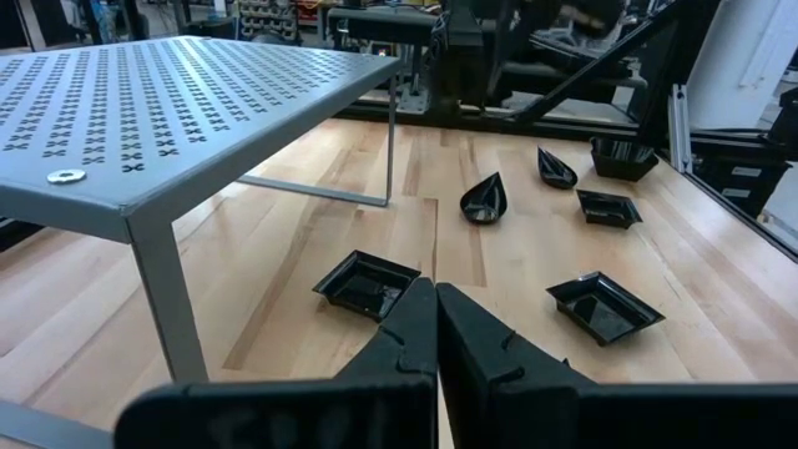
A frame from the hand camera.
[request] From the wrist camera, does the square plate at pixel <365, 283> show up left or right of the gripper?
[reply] Left.
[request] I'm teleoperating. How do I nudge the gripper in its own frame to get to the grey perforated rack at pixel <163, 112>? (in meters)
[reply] Left by 0.127 m; up by 0.042 m; forward by 0.106 m.
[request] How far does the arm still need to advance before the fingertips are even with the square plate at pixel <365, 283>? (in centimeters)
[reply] ~19.6 cm.
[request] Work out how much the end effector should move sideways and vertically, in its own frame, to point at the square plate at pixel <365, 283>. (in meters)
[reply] Left by 0.040 m; down by 0.098 m.
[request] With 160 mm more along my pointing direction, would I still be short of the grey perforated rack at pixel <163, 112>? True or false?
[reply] False.
